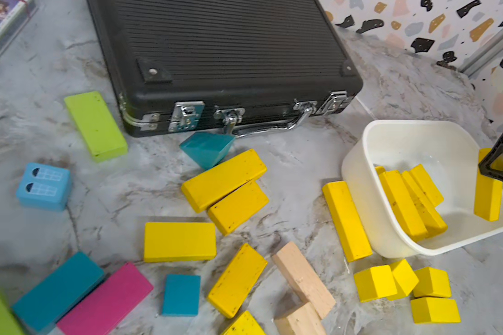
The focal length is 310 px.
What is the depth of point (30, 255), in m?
0.230
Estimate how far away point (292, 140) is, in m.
0.394
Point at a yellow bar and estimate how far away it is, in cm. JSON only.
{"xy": [336, 191], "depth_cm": 37.1}
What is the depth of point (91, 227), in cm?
25.5
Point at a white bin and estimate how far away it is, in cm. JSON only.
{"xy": [396, 144], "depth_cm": 45.0}
